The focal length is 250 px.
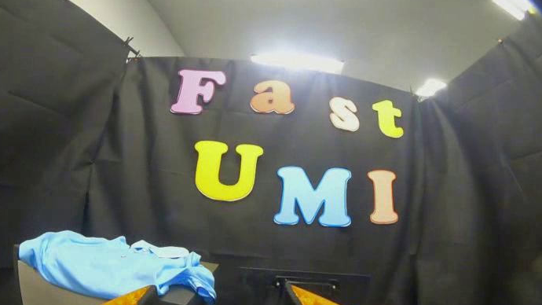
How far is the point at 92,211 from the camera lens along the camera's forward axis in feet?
2.760

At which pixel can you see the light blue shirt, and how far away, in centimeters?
(112, 267), 29.8 centimeters

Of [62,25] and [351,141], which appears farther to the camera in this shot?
[351,141]

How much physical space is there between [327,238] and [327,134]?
0.577m

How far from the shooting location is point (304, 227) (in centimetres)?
108.6

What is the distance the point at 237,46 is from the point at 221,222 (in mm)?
2190

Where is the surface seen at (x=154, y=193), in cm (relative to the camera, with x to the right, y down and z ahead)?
(-50.5, 20.0, 100.4)

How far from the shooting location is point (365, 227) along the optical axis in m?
1.096

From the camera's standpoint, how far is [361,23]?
1972 mm

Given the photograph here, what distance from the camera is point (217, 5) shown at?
1.818 m

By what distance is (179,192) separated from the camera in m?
1.052

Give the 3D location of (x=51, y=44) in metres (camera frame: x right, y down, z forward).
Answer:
(-0.837, -0.561, 0.627)

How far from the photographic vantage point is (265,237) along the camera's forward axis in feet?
3.462

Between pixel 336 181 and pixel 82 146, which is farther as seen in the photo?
pixel 336 181

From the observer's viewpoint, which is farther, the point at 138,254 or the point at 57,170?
the point at 57,170

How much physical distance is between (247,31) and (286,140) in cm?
165.1

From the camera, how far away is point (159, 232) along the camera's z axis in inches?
37.83

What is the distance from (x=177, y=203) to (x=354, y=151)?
2.958 feet
